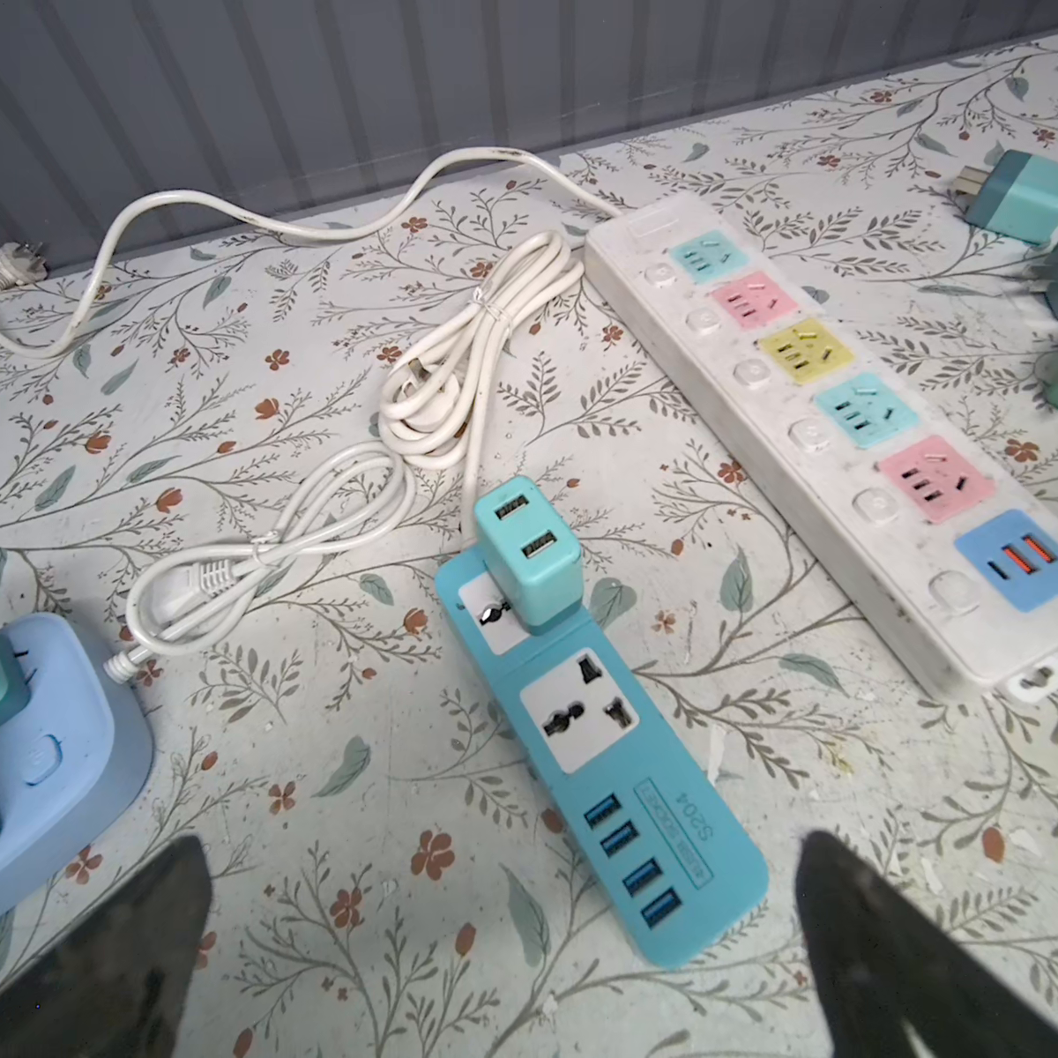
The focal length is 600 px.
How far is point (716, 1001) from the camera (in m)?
0.201
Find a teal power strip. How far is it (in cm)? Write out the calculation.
Pixel: (614, 761)
Edge pixels: (539, 779), (659, 710)
Apparent size = √((659 - 539)² + (779 - 710)²) = 138 px
Real size ≈ 5.0 cm
Distance = focal length × real size / apparent size = 600 × 5.0 / 138 = 21.7 cm
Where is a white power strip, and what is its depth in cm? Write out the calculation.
Pixel: (845, 429)
Edge pixels: (779, 510), (900, 377)
Apparent size = √((900 - 779)² + (510 - 377)²) = 180 px
Real size ≈ 8.5 cm
Distance = focal length × real size / apparent size = 600 × 8.5 / 180 = 28.3 cm
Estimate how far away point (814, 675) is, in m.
0.249
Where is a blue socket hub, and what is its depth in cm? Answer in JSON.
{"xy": [37, 778], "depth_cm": 23.2}
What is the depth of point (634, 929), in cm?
18.8
